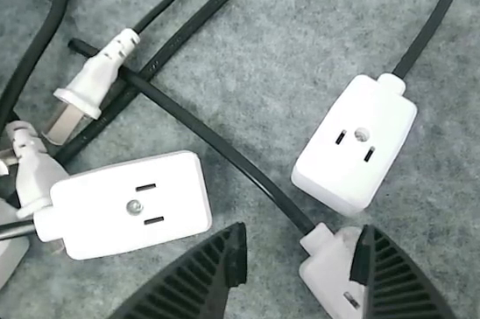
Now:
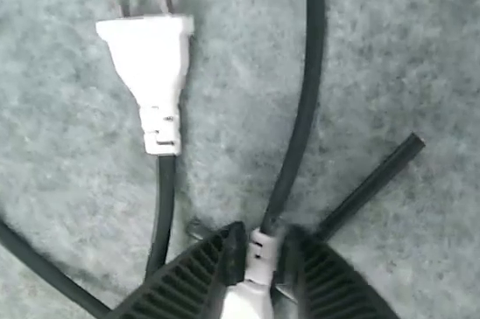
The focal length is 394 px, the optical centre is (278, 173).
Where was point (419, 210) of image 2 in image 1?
[240, 39]
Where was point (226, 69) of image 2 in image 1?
out of view
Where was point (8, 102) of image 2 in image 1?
out of view
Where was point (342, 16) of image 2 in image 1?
out of view
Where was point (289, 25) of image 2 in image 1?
out of view
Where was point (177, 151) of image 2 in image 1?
out of view
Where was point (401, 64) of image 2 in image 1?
out of view
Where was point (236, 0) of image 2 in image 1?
out of view
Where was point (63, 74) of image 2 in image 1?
out of view
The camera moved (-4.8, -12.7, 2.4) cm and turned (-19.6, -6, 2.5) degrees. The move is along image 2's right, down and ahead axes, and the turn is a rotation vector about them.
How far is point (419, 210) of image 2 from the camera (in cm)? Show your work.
Same point in image 1: (240, 39)
Lens distortion: small
With the camera's turn undone = (240, 39) rotated by (19.6, 6, -2.5) degrees = (268, -136)
Disparity in y = -136 - 210 = -346 px
Pixels from centre = -136 - 173 = -309 px
Depth = (focal length × move down - pixels from centre × move ahead) / disparity = (394 × (-12.7) - (-309) × 2.4) / (-346) = (-5003.8 - (-741.6)) / (-346) = -4262.2 / (-346) = 12.3 cm
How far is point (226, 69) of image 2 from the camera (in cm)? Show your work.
Same point in image 1: out of view, so can't triangulate
Depth by eye ≈ 11.9 cm
